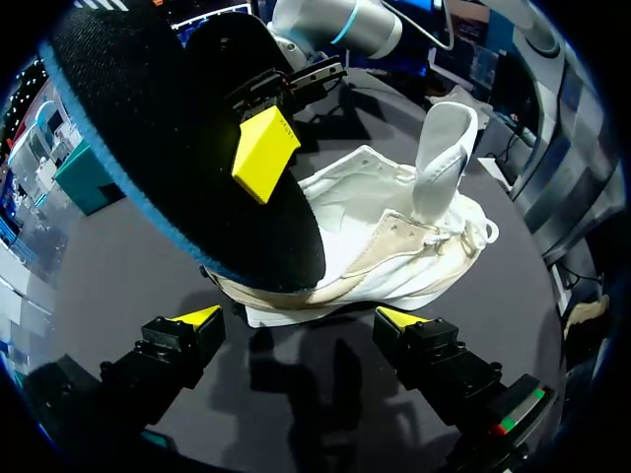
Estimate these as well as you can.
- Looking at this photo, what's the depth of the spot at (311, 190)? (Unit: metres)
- 0.153 m
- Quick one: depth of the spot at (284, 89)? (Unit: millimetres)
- 111 mm
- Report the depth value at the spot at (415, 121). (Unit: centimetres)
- 38.8 cm
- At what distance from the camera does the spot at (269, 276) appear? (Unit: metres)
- 0.073 m
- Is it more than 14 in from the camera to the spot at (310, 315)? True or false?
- false
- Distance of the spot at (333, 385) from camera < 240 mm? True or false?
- true
